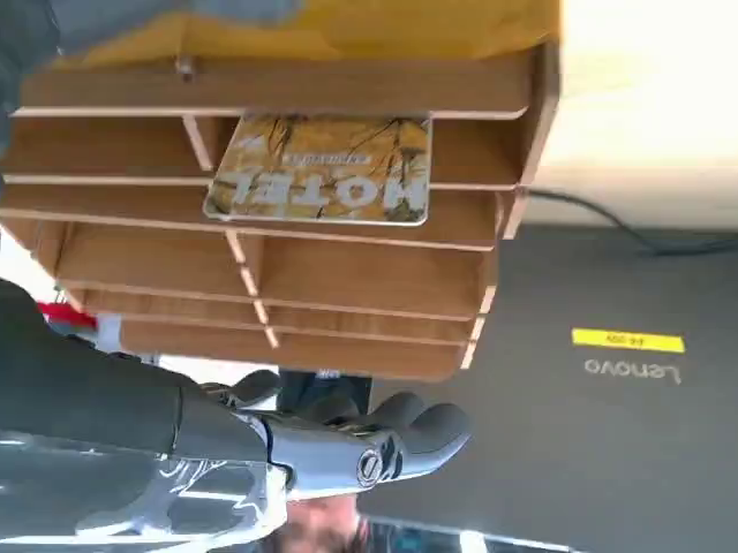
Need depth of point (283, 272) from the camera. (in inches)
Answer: 9.4 inches, roughly.
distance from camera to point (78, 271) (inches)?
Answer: About 9.3 inches from the camera.
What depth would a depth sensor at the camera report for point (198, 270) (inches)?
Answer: The depth is 9.2 inches.
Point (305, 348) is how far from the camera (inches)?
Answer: About 10.8 inches from the camera.
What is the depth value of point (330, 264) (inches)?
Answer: Depth: 9.4 inches.
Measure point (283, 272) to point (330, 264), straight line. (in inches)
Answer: Best guess: 0.9 inches.
